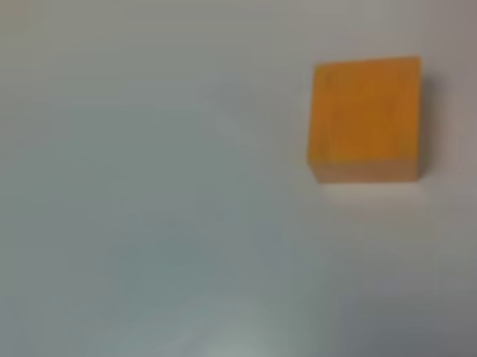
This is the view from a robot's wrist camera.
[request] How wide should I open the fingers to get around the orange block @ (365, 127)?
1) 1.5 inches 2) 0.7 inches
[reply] 1)
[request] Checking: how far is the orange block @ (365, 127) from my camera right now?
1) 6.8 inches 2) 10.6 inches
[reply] 2)
